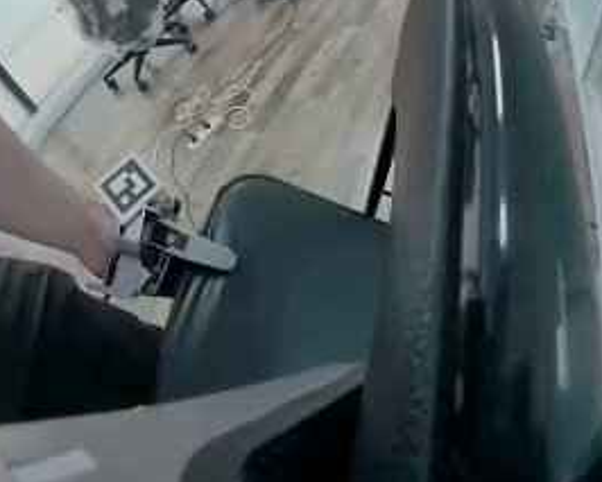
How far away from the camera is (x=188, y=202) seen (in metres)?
1.521

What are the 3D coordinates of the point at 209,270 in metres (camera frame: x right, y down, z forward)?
(-0.113, 0.036, 0.448)

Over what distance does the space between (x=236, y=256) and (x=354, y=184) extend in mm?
854

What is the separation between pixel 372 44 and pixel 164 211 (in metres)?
1.669

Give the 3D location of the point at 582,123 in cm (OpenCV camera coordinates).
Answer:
(107.6, -46.7, 97.5)

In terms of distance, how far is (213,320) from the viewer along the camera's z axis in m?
0.436

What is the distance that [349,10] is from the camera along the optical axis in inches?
77.26

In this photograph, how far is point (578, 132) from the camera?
0.971 metres

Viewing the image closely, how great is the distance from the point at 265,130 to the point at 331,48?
658 millimetres

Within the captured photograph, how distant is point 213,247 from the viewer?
1.420ft

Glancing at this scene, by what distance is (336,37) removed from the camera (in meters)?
1.813

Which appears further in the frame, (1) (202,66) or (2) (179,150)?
(1) (202,66)

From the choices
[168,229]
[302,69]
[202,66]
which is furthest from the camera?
[202,66]

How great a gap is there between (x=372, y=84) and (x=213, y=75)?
3.430 ft

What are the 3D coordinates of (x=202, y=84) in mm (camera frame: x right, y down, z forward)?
(-626, -889, 2016)

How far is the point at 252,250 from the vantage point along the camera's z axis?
455 mm

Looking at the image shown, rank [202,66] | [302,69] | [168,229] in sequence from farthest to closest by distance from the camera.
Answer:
[202,66], [302,69], [168,229]

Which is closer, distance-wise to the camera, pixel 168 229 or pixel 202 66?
pixel 168 229

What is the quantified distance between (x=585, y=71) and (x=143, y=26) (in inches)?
99.90

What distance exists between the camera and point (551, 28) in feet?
3.606

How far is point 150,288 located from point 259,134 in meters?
1.237

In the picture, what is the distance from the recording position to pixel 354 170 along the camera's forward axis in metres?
1.262
